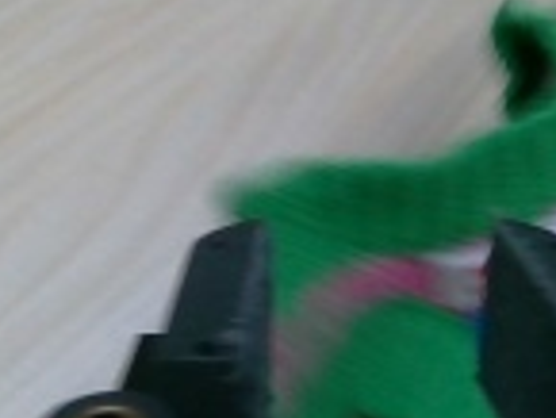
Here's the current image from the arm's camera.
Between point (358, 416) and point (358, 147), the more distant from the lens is point (358, 147).
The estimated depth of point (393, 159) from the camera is 27 cm.
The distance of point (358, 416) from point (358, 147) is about 13 cm.
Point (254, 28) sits 31 cm from the camera.
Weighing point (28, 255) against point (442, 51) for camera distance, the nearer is point (28, 255).
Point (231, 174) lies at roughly 26 cm from the camera.
